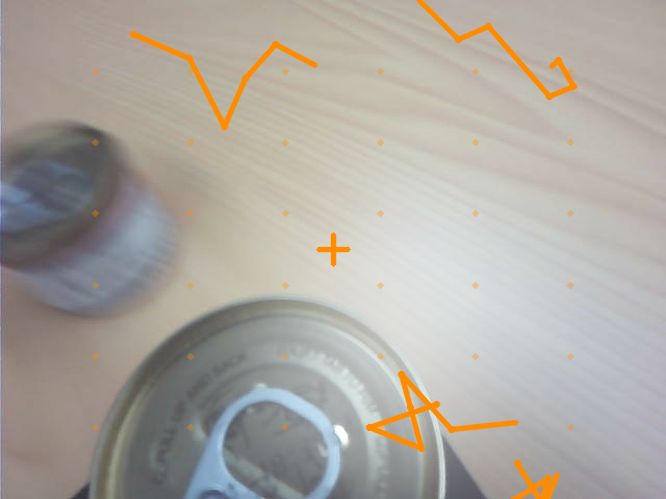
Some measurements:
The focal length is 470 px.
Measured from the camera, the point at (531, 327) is 149 mm away.
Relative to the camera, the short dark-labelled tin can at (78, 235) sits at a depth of 149 mm.
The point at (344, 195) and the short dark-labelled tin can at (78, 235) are 97 mm apart.
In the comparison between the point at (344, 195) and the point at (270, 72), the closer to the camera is the point at (344, 195).
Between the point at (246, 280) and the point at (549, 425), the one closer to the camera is the point at (549, 425).
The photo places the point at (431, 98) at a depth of 220 mm.
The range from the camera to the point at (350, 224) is 184 mm.
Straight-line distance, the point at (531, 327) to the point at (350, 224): 75 mm.
